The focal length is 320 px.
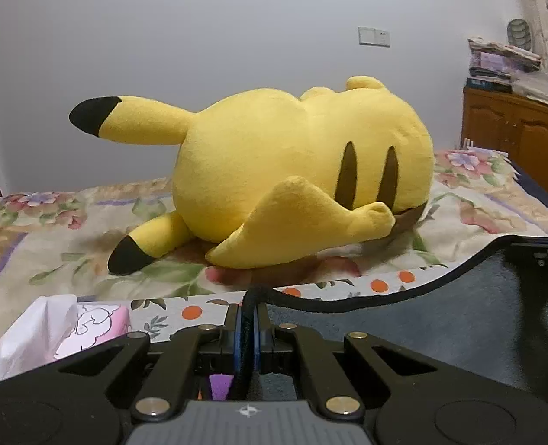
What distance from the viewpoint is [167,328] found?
295 mm

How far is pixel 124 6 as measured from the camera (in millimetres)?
1082

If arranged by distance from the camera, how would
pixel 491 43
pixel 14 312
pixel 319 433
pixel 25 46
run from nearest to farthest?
pixel 319 433
pixel 14 312
pixel 25 46
pixel 491 43

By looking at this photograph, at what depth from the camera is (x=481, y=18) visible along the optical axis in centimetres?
133.7

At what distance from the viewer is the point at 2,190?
1.28 metres

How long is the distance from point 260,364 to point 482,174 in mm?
889

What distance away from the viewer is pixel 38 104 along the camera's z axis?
116.7 centimetres

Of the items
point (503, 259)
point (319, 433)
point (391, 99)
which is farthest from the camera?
point (391, 99)

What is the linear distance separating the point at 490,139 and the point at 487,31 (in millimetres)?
727

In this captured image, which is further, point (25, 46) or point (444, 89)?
point (444, 89)

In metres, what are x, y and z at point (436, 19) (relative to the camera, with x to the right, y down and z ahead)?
(0.901, -1.108, 1.332)

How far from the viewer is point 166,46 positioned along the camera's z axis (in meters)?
1.21

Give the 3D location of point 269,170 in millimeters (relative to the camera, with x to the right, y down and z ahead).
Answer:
(-4, -61, 376)

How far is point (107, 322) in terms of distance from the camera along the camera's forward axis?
217mm

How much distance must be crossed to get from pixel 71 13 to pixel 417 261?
5.338 feet

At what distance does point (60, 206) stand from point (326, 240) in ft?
1.88

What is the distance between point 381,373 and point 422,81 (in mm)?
1794

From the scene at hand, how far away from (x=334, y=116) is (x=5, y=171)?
5.605 ft

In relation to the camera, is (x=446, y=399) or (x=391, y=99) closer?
(x=446, y=399)

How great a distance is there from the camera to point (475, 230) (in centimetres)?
50.0

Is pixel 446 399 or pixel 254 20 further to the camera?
pixel 254 20

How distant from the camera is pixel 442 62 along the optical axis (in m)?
1.44

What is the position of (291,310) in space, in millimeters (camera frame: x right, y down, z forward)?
(10, 49, 176)
